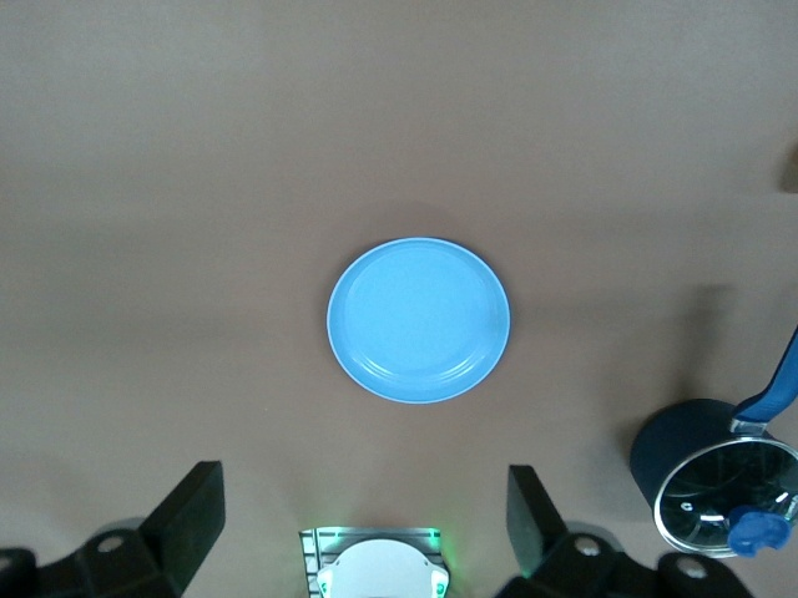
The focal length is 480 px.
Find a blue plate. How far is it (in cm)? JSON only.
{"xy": [419, 310], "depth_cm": 53.5}
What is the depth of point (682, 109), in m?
0.460
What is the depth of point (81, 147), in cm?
48.5
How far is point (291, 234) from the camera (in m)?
0.514
